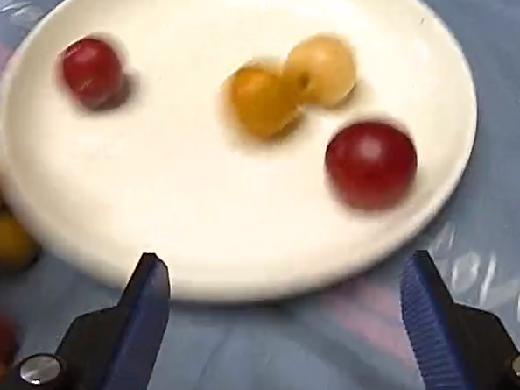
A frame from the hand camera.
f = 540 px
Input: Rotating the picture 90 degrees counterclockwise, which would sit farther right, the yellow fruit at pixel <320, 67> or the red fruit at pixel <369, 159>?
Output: the red fruit
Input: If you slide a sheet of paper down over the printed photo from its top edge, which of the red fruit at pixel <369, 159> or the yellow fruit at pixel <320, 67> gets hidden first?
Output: the yellow fruit
